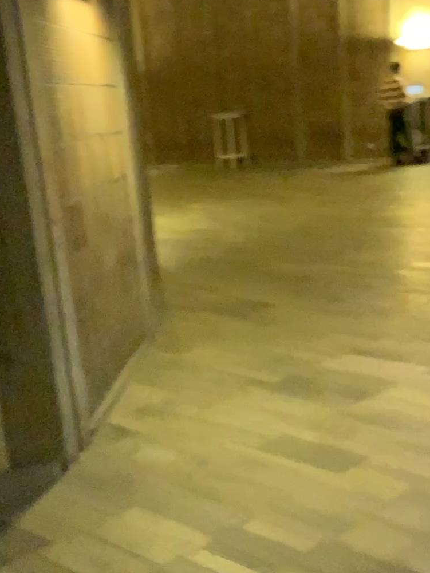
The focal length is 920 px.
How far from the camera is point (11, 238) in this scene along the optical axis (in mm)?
3614

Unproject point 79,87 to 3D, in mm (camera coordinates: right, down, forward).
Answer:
(-624, -909, 4311)

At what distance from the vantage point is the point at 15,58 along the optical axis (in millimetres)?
3519

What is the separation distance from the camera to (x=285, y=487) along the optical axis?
347 centimetres

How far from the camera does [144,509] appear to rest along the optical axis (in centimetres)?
338

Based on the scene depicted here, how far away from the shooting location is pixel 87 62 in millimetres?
4492

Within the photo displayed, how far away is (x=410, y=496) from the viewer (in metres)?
3.29

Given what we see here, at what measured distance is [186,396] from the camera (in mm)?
4654

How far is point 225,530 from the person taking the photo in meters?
3.14

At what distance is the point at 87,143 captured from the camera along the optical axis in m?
4.48

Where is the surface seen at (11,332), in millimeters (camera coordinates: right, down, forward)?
(-818, 186, 3679)
